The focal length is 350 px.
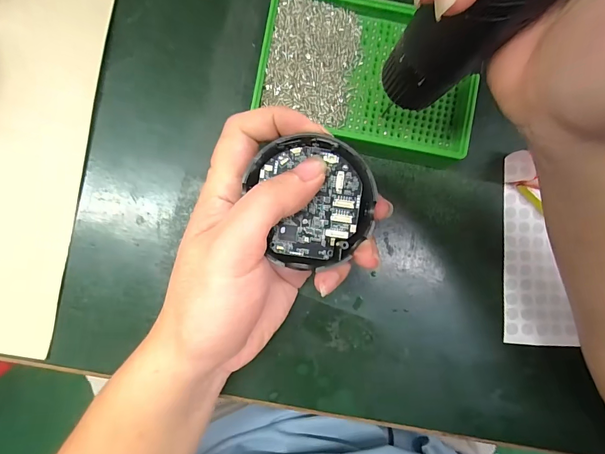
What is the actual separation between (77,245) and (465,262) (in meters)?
0.264

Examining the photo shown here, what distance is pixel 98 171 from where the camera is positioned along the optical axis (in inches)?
9.38

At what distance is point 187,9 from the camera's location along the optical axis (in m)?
0.241

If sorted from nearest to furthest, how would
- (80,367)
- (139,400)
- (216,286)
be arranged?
1. (216,286)
2. (139,400)
3. (80,367)

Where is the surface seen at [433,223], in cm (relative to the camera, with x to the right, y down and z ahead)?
(9.1, -0.2, 24.4)

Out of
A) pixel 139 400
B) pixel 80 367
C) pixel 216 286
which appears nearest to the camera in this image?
pixel 216 286

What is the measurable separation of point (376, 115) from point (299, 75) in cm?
5.6

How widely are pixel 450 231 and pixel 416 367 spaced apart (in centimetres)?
9.6

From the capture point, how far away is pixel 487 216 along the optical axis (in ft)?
0.814

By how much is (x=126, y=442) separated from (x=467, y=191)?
254 mm

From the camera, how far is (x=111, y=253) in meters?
0.239

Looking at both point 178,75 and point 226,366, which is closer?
point 226,366

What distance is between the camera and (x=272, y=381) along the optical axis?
236 mm

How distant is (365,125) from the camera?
231mm

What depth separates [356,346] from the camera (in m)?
0.240

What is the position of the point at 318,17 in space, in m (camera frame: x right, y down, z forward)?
(0.010, -0.131, 0.221)

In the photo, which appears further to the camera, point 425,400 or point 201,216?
point 425,400

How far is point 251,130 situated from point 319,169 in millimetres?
42

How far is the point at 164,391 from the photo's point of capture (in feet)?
0.578

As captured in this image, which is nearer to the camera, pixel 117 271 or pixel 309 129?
pixel 309 129

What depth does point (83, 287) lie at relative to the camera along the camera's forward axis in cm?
23.6

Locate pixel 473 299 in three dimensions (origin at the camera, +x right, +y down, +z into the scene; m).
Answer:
(0.119, 0.051, 0.246)

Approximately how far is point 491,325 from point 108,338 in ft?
0.865
